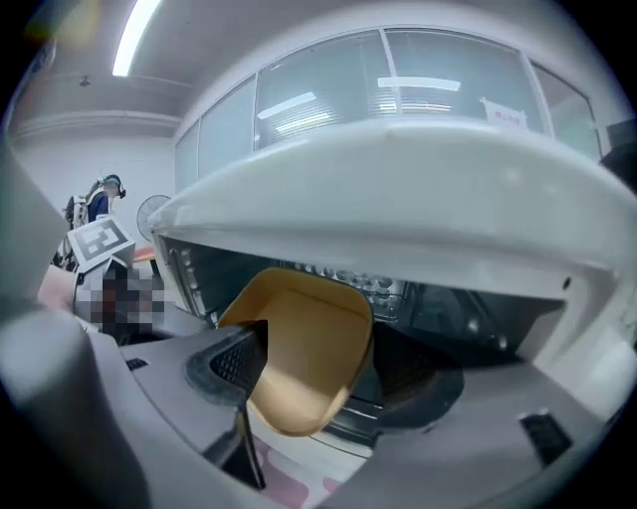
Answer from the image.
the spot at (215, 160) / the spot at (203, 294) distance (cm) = 171.2
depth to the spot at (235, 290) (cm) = 27.2
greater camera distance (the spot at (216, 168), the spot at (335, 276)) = spot at (216, 168)
